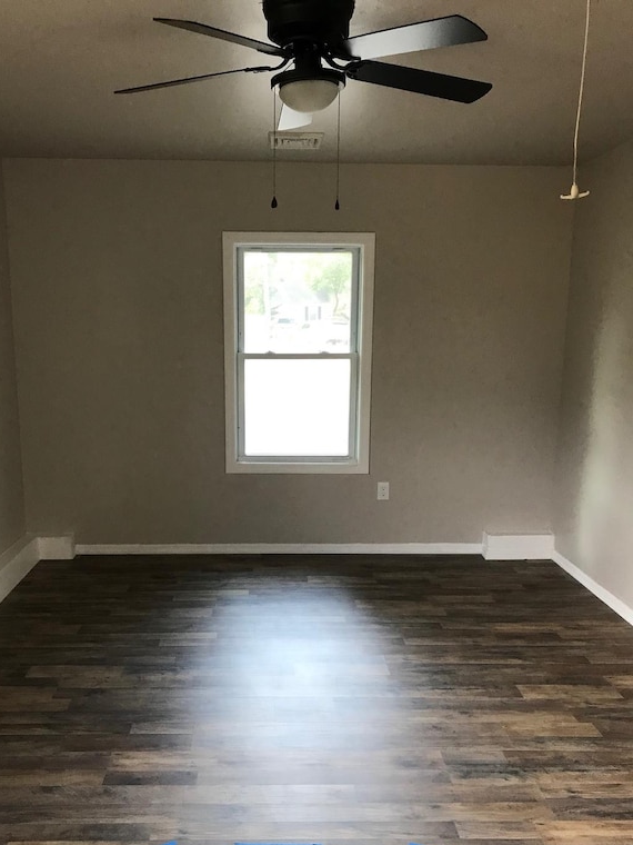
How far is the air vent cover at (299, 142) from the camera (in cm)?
350.6
